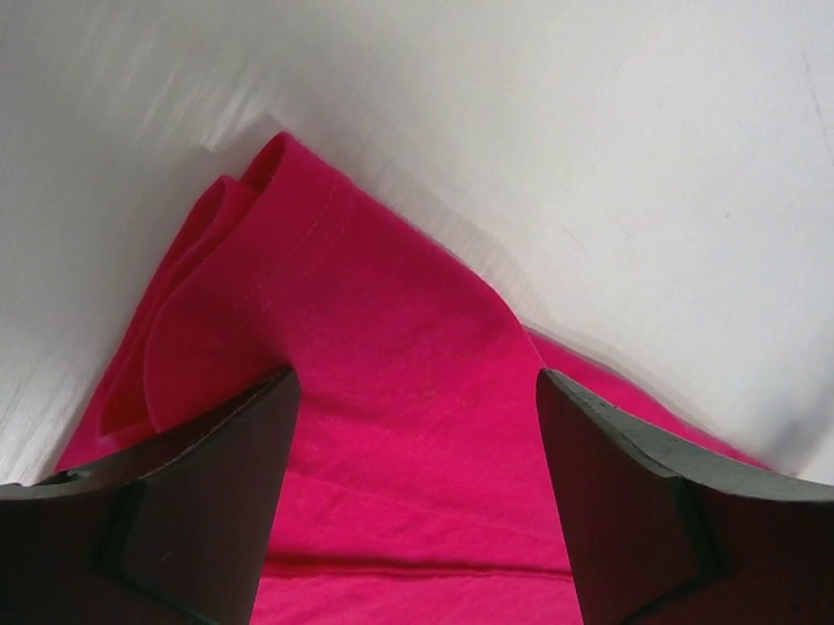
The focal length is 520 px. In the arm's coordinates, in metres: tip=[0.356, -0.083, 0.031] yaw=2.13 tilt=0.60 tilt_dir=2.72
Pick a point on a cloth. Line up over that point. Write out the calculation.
Cloth: pixel (418, 517)
Spot straight below the gripper: (382, 351)
Error right in the image: about 0.011 m
Error up in the image: about -0.087 m
Image right, in the arm's axes = (cos(yaw), sin(yaw)) = (cos(2.13), sin(2.13)) = (-0.531, 0.848)
Image up, in the arm's axes = (-sin(yaw), cos(yaw)) = (-0.848, -0.531)
Move = error right * image right + error up * image up = 0.011 * (-0.531, 0.848) + (-0.087) * (-0.848, -0.531) = (0.068, 0.056) m
New position = tip + move = (0.356, -0.083) + (0.068, 0.056) = (0.424, -0.027) m
Length of the move = sqrt(0.068^2 + 0.056^2) = 0.088 m
Already lined up (within 0.02 m)? 0.088 >= 0.02, so no
